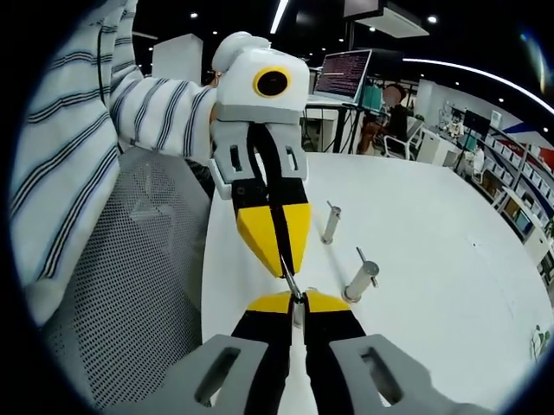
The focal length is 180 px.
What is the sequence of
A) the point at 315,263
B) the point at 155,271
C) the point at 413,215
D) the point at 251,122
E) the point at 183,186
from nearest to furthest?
the point at 251,122, the point at 155,271, the point at 315,263, the point at 183,186, the point at 413,215

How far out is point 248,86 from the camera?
10.9 cm

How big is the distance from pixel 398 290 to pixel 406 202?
0.265m

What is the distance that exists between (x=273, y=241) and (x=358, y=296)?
6.02 inches

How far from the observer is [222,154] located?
123 mm

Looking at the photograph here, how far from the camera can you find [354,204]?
0.364 meters

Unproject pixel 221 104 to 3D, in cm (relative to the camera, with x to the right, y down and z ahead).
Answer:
(-5.2, -8.3, 11.8)

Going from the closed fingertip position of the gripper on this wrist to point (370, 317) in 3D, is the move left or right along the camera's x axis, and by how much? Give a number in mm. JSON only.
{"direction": "right", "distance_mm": 97}

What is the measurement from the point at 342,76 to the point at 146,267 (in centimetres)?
82.8

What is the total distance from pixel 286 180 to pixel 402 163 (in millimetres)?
684

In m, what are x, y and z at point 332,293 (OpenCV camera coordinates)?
(0.056, 0.103, 0.209)

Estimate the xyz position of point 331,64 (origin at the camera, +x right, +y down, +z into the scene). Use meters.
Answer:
(0.198, -0.670, 0.619)

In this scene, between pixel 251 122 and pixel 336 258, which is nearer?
pixel 251 122

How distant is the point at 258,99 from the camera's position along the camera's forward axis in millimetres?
122

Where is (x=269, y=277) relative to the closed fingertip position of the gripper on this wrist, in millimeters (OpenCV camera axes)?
(-28, 23, 97)

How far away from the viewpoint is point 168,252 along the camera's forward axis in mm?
205

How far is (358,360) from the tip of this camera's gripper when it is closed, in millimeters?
86

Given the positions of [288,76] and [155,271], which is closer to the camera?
[288,76]

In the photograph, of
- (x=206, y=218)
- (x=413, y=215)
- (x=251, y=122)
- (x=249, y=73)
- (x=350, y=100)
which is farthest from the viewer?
(x=350, y=100)

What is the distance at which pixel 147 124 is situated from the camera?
165 millimetres

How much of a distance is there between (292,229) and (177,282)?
0.189 meters

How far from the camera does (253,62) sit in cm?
9.5

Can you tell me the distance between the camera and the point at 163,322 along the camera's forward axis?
0.477ft

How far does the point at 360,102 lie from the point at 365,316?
1873mm

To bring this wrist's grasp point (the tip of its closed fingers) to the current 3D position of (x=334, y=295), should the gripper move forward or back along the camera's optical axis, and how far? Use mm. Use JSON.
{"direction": "forward", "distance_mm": 82}

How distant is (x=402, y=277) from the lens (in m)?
0.226

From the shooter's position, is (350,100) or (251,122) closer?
(251,122)
